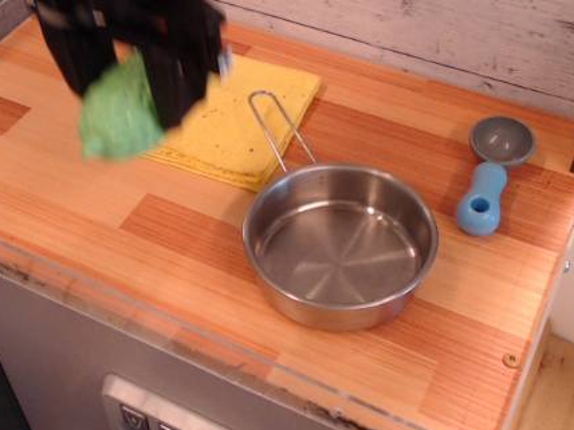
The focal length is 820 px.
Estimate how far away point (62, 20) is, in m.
0.346
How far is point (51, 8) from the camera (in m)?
0.346
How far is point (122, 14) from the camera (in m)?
0.320
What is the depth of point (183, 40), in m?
0.324
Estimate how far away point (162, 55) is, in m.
0.324
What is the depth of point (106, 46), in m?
0.376
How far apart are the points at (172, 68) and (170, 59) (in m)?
0.005
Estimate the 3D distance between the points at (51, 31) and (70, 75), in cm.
2.6
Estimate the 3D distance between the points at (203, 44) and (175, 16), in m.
0.020
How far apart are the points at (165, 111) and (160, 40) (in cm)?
3.2
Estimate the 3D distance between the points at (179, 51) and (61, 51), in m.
0.064
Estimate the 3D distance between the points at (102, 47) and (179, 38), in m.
0.064
